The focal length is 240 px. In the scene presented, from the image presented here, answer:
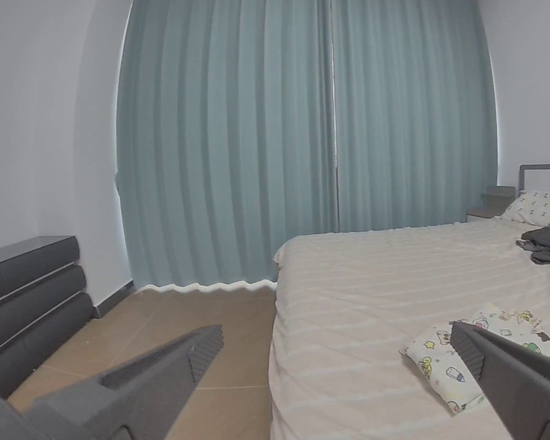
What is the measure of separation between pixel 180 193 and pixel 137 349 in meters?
1.08

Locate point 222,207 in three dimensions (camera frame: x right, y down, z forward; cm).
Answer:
(-39.2, -8.9, 184.3)

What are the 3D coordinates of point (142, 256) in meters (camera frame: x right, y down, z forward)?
(-1.059, 0.288, 1.898)

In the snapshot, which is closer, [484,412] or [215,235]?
[484,412]

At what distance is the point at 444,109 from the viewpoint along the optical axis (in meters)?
1.62

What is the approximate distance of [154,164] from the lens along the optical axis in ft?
5.83

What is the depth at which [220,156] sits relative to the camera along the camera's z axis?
1.77 meters

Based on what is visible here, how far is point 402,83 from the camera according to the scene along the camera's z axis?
5.283 ft

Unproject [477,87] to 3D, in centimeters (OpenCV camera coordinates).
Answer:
(182.3, -126.4, 157.1)

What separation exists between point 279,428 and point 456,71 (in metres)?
2.62

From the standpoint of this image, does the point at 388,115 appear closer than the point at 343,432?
No

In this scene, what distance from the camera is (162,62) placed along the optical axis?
5.395 feet

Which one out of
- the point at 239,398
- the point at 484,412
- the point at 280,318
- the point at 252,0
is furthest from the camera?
the point at 252,0

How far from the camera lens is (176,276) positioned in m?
1.94

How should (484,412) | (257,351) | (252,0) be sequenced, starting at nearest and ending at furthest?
(484,412), (257,351), (252,0)

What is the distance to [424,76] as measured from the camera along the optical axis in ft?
5.21

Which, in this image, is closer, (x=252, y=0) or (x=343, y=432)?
(x=343, y=432)

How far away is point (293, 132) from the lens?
1.72 m

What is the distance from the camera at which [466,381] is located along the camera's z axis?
28.2cm

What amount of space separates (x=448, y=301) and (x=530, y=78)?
218.3 cm

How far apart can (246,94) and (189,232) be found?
43.25 inches

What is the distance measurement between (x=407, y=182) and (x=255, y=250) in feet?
4.29

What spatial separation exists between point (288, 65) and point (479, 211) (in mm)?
2118
